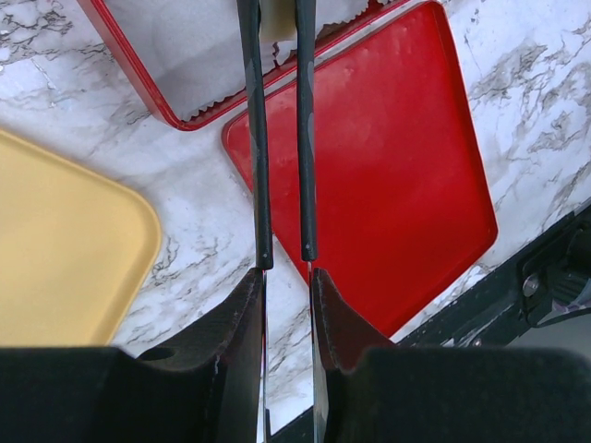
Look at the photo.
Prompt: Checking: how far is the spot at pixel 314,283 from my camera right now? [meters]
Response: Roughly 0.122 m

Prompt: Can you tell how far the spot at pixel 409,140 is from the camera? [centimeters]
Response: Roughly 33.4 cm

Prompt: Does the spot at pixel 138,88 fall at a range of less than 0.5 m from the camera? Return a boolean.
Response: True

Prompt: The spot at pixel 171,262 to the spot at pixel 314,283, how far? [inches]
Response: Roughly 7.0 in

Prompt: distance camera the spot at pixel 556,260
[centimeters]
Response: Roughly 48.0 cm

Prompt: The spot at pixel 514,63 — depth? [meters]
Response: Roughly 0.366 m

